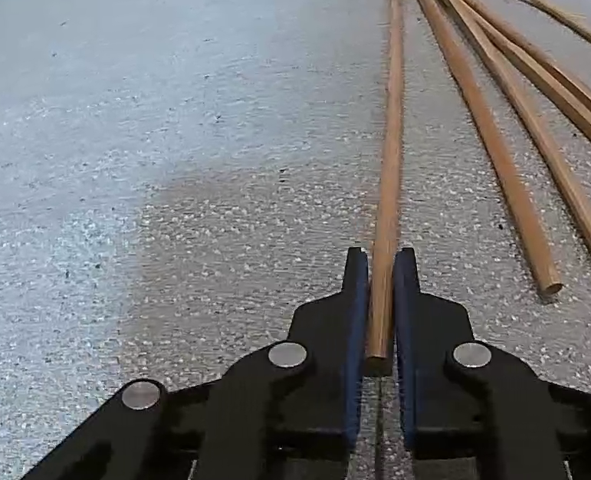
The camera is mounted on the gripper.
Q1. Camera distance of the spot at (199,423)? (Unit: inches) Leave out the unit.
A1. 3.0

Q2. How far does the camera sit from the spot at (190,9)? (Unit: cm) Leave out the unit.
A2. 26.4

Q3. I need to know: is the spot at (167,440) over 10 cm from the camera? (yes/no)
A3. No

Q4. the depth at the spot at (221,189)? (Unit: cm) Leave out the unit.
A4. 16.3

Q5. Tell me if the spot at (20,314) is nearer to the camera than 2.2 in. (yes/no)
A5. No

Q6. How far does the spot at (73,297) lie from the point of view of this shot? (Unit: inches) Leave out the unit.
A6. 5.5

